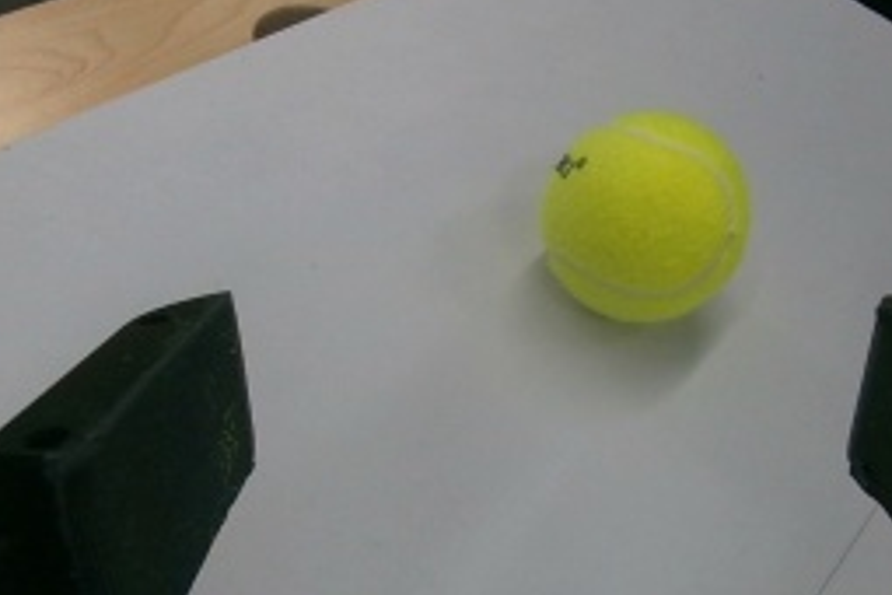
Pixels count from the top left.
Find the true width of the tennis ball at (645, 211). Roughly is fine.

around 6 centimeters

